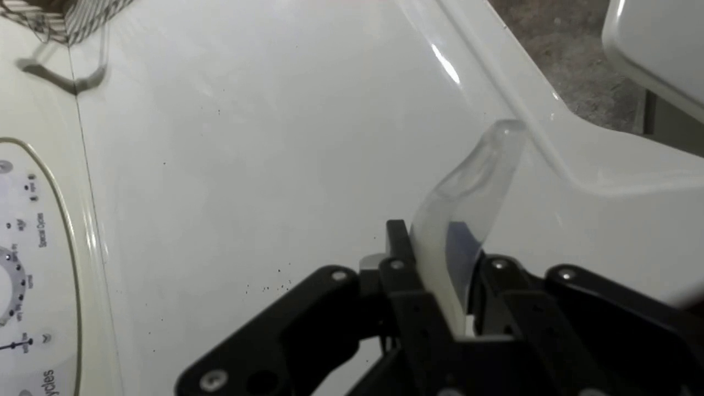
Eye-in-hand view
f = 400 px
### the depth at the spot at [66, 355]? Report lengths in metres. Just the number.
0.395

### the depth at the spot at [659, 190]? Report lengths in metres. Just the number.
0.266

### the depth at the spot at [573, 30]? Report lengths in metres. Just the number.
1.175

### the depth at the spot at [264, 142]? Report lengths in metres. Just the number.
0.375

